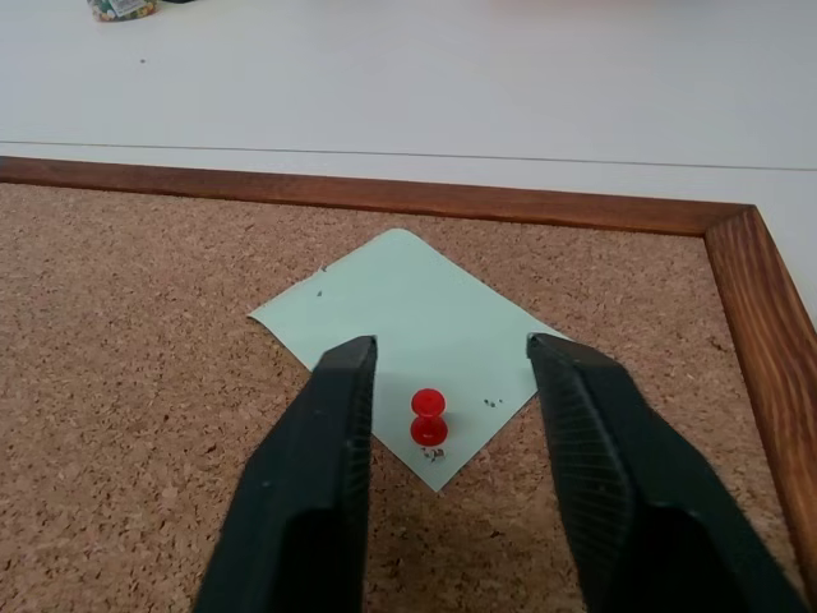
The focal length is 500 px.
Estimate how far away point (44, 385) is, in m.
0.126
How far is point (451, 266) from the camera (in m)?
0.149
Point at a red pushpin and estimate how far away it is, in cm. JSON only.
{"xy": [429, 431], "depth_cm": 10.5}
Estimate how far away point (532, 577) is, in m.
0.086
